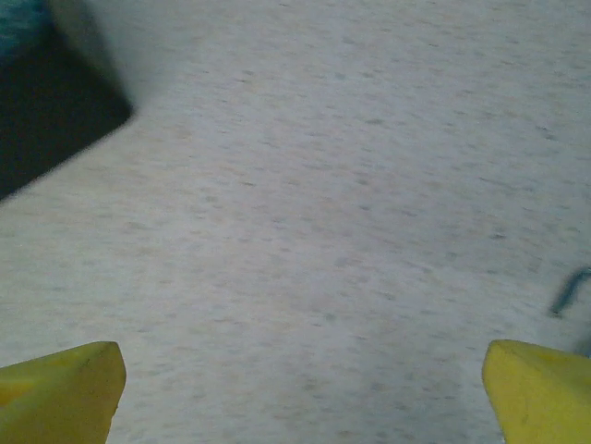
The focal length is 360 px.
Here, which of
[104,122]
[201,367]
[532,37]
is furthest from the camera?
[104,122]

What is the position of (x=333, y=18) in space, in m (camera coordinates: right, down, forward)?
(0.028, -0.159, 0.276)

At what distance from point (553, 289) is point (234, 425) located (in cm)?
18.2

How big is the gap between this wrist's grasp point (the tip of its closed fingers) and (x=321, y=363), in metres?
0.110

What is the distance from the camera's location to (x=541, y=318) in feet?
0.587

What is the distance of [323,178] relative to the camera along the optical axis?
232 mm

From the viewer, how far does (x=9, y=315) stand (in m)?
0.250

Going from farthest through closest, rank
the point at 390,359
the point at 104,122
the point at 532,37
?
the point at 104,122, the point at 532,37, the point at 390,359

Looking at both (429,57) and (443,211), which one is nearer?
(443,211)

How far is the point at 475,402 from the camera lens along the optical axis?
173 mm

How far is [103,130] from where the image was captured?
276 millimetres

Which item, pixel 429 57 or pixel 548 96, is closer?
pixel 548 96

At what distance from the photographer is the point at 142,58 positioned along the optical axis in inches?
12.12

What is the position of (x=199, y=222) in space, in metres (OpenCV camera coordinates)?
(-0.065, -0.002, 0.241)

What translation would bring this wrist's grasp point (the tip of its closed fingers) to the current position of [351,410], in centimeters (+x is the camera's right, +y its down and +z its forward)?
(2.7, 6.0, 9.1)

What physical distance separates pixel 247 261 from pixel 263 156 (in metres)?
0.073

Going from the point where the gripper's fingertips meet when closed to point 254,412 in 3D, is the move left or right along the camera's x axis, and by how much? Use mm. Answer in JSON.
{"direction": "left", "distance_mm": 24}

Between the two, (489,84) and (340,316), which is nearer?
(340,316)

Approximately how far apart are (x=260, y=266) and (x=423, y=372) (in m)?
0.107

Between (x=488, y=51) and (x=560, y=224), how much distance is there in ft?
0.405

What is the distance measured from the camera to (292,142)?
246 mm

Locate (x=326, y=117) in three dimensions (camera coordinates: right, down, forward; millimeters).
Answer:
(20, -73, 246)

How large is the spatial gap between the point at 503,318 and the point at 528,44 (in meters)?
0.177

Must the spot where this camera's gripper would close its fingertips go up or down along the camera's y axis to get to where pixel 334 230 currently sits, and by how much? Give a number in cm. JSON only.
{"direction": "up", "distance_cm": 3.2}

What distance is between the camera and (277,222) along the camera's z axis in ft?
0.750

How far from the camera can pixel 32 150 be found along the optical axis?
258mm

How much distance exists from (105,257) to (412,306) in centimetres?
20.3
